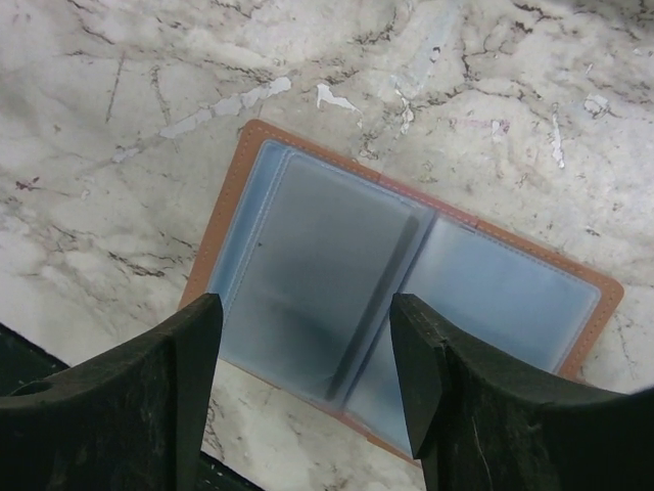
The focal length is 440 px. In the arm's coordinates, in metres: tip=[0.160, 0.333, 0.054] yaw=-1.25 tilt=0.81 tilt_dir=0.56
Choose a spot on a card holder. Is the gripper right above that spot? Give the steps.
Card holder: pixel (340, 256)
Spot straight below the gripper: (331, 283)
Gap right in the picture ≈ 0.005 m
Gap up in the picture ≈ 0.012 m
Picture right, in the arm's axes = (cos(yaw), sin(yaw)) = (cos(-1.25), sin(-1.25)) = (0.315, -0.949)
Picture up, in the arm's axes = (-sin(yaw), cos(yaw)) = (0.949, 0.315)
Move = gap right × picture right + gap up × picture up = 0.005 × (0.315, -0.949) + 0.012 × (0.949, 0.315) = (0.013, -0.001) m
Goal = tip + move = (0.160, 0.333) + (0.013, -0.001) = (0.173, 0.332) m
Length of the move = √(0.013² + (-0.001)²) = 0.013 m
Lined up (within 0.02 m)? 0.013 < 0.02, so yes
